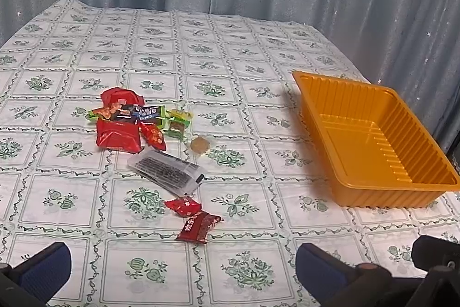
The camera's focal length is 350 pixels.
### Would the horizontal pixel coordinate of the centre be larger than that of the red candy near (x=114, y=135)?
yes

### Facing the same way as the lens, would the orange tray near (x=380, y=158) be off to your right or left?
right

